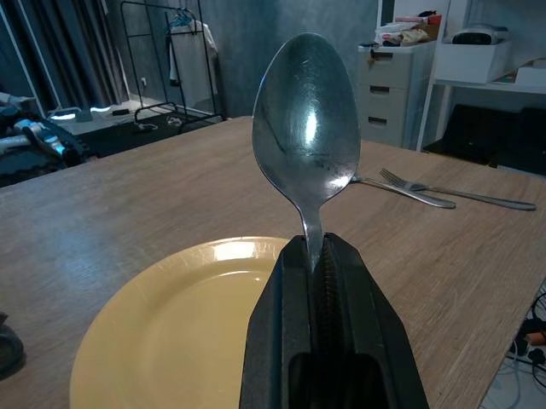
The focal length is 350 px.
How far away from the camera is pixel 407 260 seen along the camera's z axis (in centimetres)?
30.6

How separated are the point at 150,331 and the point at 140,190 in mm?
279

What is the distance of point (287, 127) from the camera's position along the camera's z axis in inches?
4.93

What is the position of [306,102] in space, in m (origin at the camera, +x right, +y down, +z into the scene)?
(0.012, -0.034, 0.124)

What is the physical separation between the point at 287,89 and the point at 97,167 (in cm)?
54.3

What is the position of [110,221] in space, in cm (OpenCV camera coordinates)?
(-19.0, 2.6, 41.1)

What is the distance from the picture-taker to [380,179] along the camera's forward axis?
1.489 feet

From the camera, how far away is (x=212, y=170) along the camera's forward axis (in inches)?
20.56

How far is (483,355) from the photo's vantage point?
0.22 meters

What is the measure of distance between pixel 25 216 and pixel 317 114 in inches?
17.95

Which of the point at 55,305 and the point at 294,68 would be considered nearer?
the point at 294,68

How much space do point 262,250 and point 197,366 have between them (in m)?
0.11

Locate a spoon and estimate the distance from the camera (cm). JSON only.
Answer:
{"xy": [306, 128], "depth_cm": 12.4}

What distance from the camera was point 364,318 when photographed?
0.227ft

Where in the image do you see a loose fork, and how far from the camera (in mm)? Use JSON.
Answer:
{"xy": [481, 198], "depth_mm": 385}

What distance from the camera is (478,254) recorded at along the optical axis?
0.31 meters

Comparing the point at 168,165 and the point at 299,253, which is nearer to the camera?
the point at 299,253

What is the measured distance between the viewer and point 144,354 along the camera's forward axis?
0.22m

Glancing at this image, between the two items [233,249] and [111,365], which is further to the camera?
[233,249]
